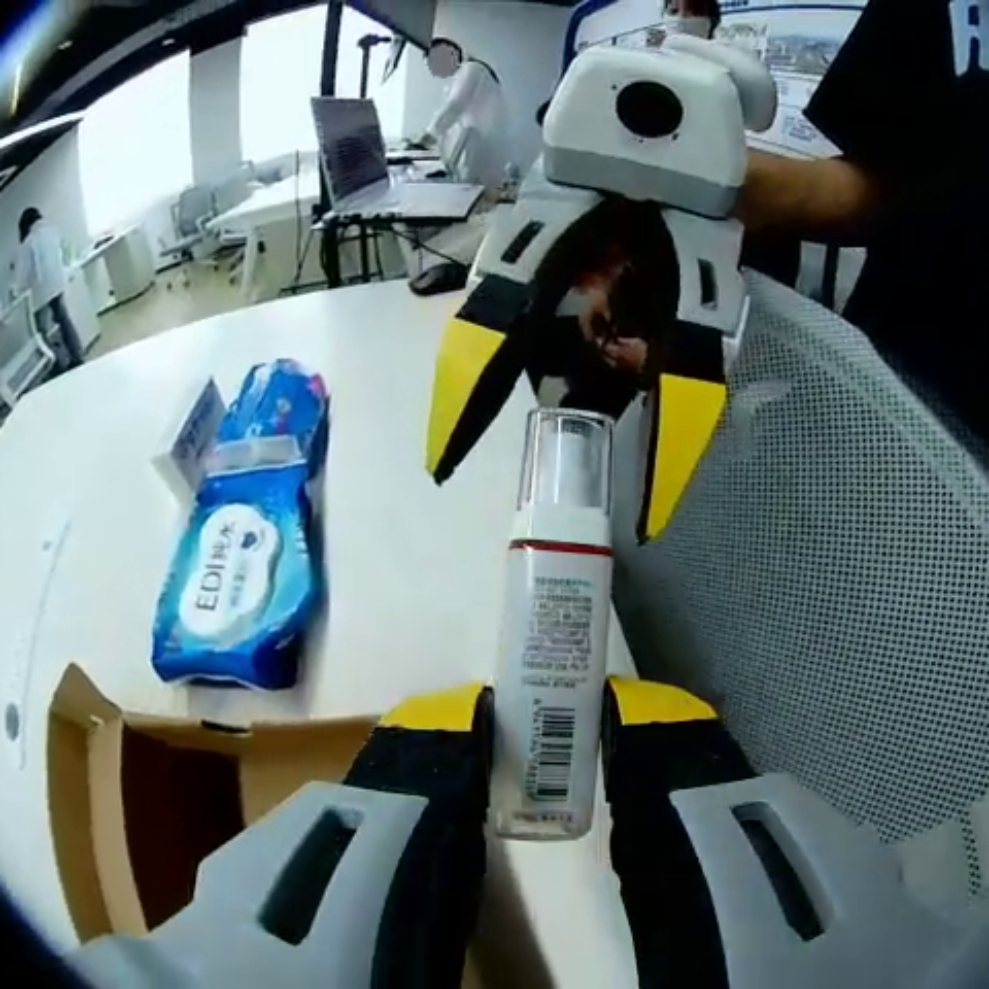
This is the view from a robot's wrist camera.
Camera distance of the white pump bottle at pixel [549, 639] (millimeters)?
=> Roughly 100 millimeters.
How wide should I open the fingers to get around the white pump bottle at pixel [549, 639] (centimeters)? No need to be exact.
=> About 3 centimeters across.
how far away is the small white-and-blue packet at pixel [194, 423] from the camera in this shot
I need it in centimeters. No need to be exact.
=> The camera is 30 centimeters from the small white-and-blue packet at pixel [194, 423].
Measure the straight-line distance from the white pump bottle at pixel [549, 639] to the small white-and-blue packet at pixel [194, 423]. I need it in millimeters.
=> They're about 400 millimeters apart.
